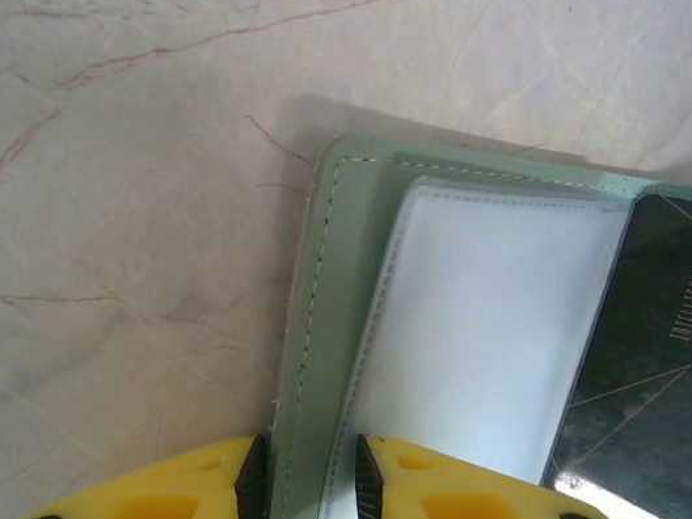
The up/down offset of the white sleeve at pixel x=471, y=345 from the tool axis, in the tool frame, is 0.017 meters up.
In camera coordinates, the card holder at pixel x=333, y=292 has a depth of 0.083 meters.
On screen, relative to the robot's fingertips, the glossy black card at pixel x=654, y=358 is higher.
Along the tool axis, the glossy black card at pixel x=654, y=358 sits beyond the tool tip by 0.017 meters.
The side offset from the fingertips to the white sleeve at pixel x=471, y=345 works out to 0.030 meters right.
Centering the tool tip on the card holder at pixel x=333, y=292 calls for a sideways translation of 0.004 meters right.
